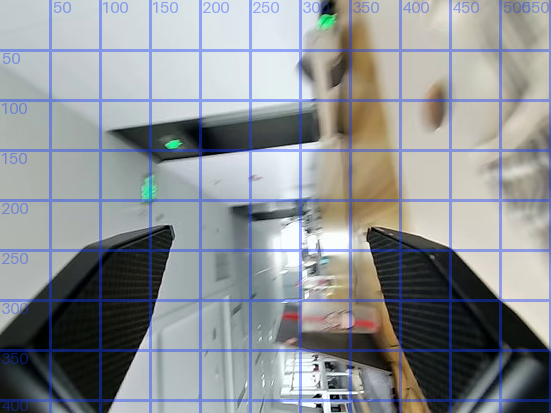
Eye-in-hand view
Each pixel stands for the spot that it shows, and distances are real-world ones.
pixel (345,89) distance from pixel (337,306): 52.8 cm
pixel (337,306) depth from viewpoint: 62.9 cm
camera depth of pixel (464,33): 20.9 cm
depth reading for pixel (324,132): 66.7 cm
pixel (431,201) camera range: 29.8 cm
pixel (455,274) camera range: 5.9 cm
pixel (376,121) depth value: 44.9 cm
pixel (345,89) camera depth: 63.7 cm
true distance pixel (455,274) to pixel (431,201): 27.8 cm
